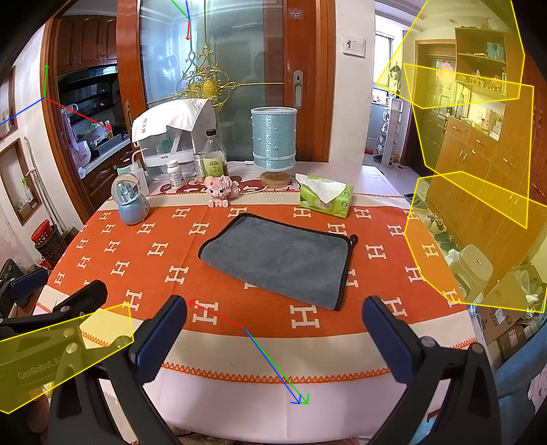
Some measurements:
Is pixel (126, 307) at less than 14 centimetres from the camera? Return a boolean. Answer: False
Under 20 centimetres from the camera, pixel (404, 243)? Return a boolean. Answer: False
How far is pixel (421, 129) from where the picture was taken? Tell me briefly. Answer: The camera sees pixel (421, 129) at a depth of 230.5 centimetres.
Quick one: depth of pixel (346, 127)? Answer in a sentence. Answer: The estimated depth of pixel (346, 127) from the camera is 73.8 centimetres.
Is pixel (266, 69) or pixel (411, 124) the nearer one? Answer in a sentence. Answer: When pixel (266, 69) and pixel (411, 124) are compared by distance to the camera, the closer is pixel (266, 69).
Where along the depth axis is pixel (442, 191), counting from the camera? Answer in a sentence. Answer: Relative to the camera, pixel (442, 191) sits at a depth of 159.4 centimetres.
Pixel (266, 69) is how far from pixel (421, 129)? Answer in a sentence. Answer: A string stretched from pixel (421, 129) to pixel (266, 69) would measure 301.1 centimetres.
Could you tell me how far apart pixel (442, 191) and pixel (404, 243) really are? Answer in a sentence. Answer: The segment joining pixel (442, 191) and pixel (404, 243) has a length of 185.9 centimetres.
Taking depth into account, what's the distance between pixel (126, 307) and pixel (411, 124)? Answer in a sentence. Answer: The real-world distance between pixel (126, 307) and pixel (411, 124) is approximately 360.5 centimetres.
